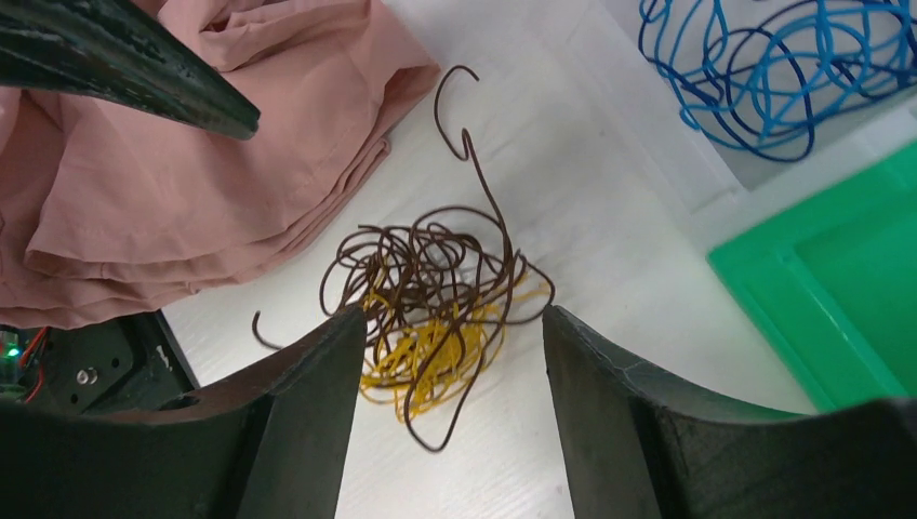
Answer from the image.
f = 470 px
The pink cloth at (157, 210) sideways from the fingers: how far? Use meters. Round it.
Looks like 0.17 meters to the left.

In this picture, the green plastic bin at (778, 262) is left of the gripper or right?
Going by the photo, right.

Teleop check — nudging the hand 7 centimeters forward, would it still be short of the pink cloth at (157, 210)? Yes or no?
yes

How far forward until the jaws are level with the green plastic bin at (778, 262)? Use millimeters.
The green plastic bin at (778, 262): 20 millimeters.

